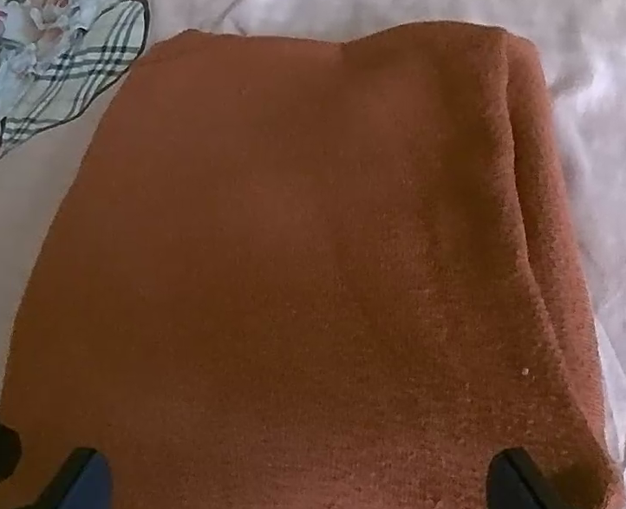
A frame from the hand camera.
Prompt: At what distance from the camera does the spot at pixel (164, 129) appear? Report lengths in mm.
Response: About 255 mm

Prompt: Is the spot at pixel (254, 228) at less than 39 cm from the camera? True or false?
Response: True

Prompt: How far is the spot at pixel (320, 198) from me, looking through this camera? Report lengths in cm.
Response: About 20.8 cm

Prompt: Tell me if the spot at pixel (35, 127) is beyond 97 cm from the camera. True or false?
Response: False

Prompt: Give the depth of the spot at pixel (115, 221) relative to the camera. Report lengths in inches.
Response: About 8.9 in

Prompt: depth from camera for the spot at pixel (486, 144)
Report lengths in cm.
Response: About 19.3 cm

